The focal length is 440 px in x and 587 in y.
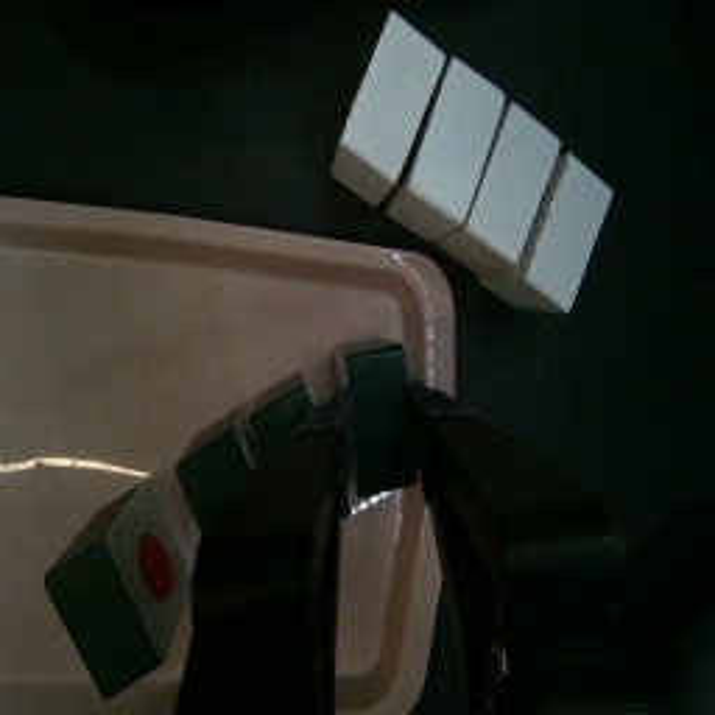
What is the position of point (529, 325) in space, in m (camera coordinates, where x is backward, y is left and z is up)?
(-0.174, -0.067, 0.009)

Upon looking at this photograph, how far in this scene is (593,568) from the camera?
71 mm

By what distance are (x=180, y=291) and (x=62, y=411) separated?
0.049 meters

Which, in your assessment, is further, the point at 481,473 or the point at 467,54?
the point at 467,54

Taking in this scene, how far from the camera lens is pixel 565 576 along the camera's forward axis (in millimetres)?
71

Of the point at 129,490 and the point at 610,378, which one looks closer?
the point at 129,490

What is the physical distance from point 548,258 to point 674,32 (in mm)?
111

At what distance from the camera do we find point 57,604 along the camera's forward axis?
12.0 cm

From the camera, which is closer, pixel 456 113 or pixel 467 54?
pixel 456 113

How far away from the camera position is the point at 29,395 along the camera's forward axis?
145 mm

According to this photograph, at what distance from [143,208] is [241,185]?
33 mm

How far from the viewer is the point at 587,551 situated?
7.2 centimetres

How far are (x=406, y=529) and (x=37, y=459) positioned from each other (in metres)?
0.131

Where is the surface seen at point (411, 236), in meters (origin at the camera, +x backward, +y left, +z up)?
(-0.163, -0.019, 0.033)

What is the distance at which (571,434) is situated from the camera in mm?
179

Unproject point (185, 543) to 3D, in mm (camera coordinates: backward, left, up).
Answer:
(-155, 62, -50)

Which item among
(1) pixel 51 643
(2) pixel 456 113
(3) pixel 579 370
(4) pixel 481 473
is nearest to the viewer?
(4) pixel 481 473

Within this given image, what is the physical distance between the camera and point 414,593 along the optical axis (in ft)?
0.552

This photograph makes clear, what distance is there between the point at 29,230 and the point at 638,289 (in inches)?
8.88

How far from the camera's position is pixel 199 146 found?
0.492ft

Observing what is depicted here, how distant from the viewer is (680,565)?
191 millimetres

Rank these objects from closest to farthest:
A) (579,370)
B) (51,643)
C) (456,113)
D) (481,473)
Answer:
(481,473) → (456,113) → (51,643) → (579,370)

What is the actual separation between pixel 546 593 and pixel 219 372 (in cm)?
11.8
